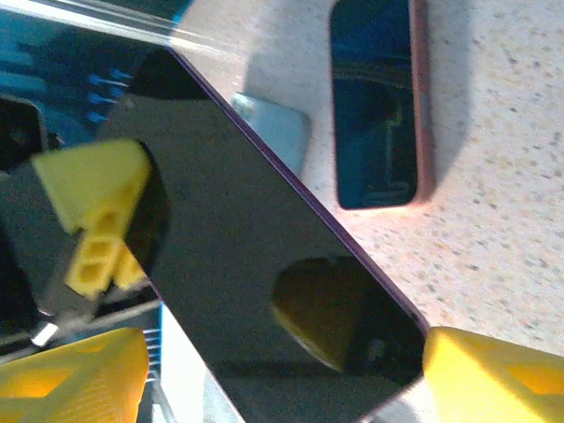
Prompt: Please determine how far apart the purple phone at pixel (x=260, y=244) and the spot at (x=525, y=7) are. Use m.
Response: About 0.158 m

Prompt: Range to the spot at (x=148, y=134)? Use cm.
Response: About 13.7 cm

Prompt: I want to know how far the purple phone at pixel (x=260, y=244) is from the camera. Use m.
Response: About 0.113 m

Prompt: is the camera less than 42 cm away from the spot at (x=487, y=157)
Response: Yes

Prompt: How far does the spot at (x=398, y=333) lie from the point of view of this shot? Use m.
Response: About 0.091 m

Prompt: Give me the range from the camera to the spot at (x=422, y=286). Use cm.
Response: About 20.3 cm

